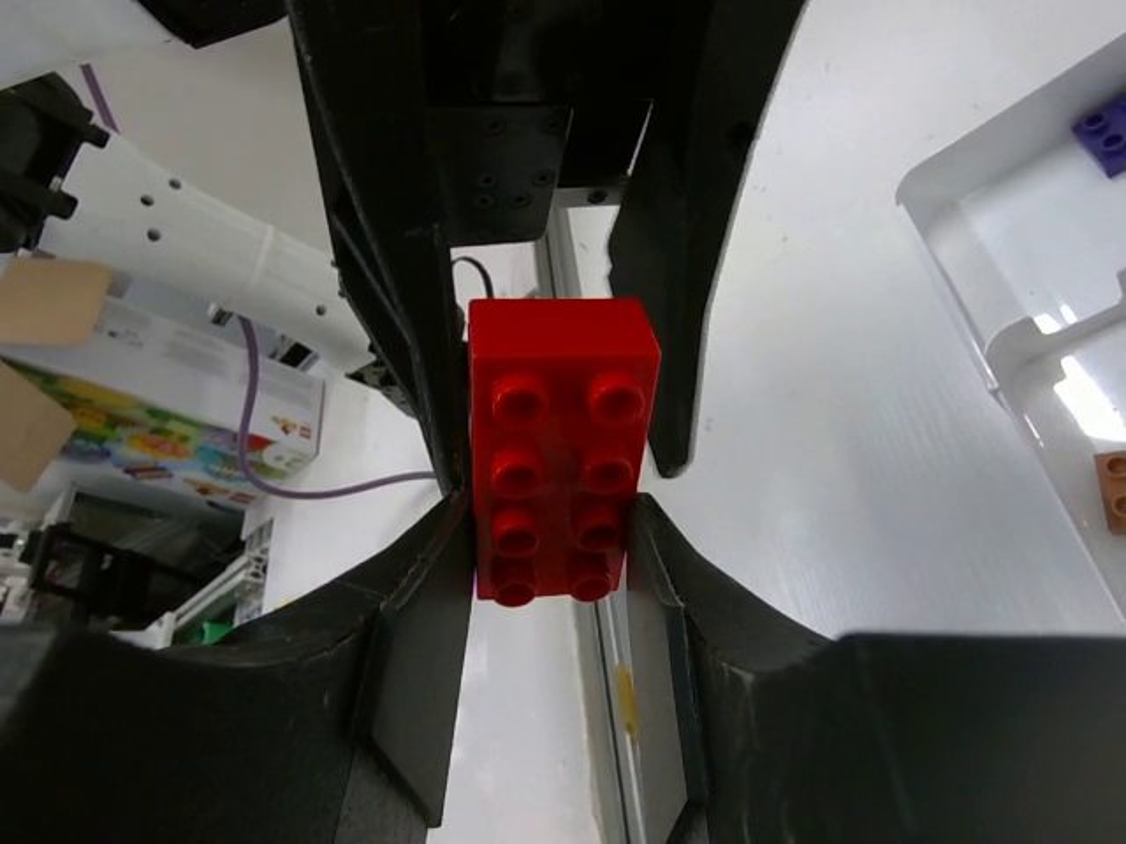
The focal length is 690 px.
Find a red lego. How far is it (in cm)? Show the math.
Pixel: (560, 368)
Edge pixels: (472, 452), (643, 452)
Size in the image = 643 - 472 = 171 px
Physical size ≈ 3.0 cm
Distance = focal length × physical size / size in the image = 690 × 3.0 / 171 = 12.1 cm
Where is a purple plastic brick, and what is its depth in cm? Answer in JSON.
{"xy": [1100, 130], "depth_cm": 32.1}
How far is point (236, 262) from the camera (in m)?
0.419
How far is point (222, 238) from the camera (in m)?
0.413
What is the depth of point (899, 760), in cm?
3.0
